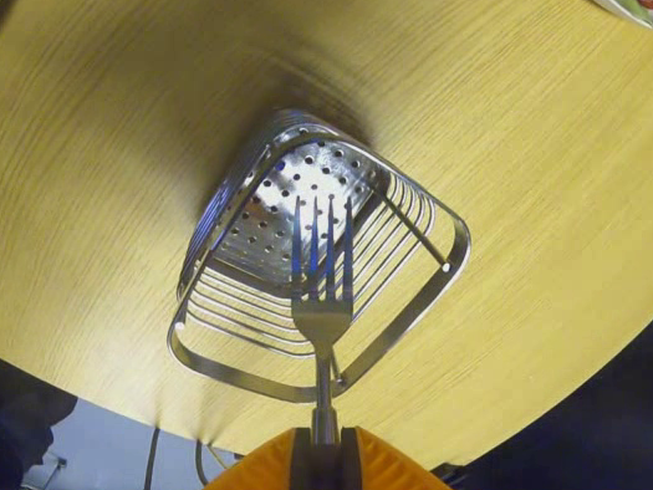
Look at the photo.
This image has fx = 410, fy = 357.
- Straight-line distance, pixel (531, 248) to pixel (120, 437)? Answer in millimetres. Number only.
= 1427
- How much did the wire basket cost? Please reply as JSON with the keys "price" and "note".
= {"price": null, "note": "The photo can't show what the basket cost."}
- How far does pixel (591, 19) sit from the round wooden table seen at (224, 11)? Answer in millimetres. Number only.
= 230
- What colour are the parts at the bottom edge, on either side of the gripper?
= They are orange.
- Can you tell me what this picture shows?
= A fork held by a gripper is above a metal wire basket with a perforated base, on a light wooden table with a curved edge.
- closer to camera: the round wooden table seen at (224, 11) or pixel (421, 179)?
= round wooden table seen at (224, 11)
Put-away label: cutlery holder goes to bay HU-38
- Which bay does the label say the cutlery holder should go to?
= Bay HU-38
